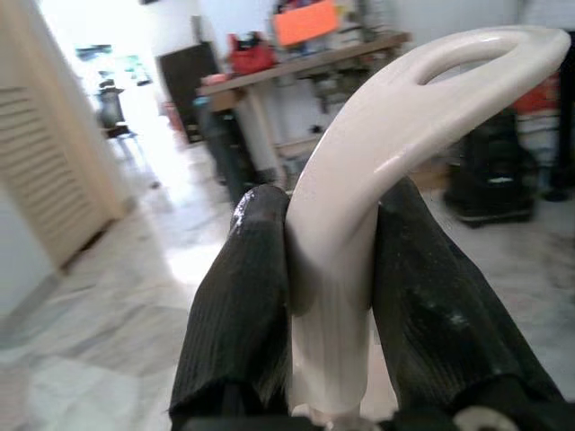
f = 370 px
> Quick one: depth of the spot at pixel (476, 410) in centimetres?
7.8cm
> Find the depth of the spot at pixel (302, 241). (Unit: centimetres)
7.5cm
> Estimate how far from the lens the spot at pixel (283, 224) is. (Unit: centimetres)
8.0cm
> The spot at pixel (322, 357) is how far from the camera in centimetres?
9.2cm
